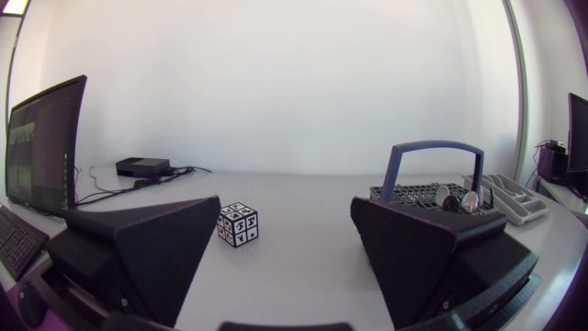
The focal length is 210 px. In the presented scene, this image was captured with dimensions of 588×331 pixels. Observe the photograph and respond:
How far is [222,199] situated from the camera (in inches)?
22.39

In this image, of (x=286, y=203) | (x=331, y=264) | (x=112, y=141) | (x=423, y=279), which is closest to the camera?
(x=423, y=279)

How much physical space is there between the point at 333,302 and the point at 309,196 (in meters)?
0.386

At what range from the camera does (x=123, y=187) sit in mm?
575

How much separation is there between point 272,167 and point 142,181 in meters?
0.508

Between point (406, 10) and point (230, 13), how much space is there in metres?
0.768

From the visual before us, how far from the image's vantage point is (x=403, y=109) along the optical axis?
0.749 metres

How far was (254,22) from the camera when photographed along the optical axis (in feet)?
2.336

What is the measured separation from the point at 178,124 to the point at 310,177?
59.2 cm

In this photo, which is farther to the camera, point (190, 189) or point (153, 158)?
point (153, 158)

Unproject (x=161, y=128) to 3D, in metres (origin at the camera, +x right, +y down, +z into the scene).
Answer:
(-0.555, -0.097, 0.812)

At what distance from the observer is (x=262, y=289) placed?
0.256 m

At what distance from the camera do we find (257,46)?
2.407ft

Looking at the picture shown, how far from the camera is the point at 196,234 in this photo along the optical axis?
7.7 centimetres

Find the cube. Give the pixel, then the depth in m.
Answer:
(237, 223), 0.351 m

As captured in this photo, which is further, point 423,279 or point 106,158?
point 106,158

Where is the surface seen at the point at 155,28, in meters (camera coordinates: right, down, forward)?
(-0.615, -0.574, 0.724)

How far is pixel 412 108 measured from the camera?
0.745 m

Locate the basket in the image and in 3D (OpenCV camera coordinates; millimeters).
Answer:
(418, 192), at (233, 75, 306)
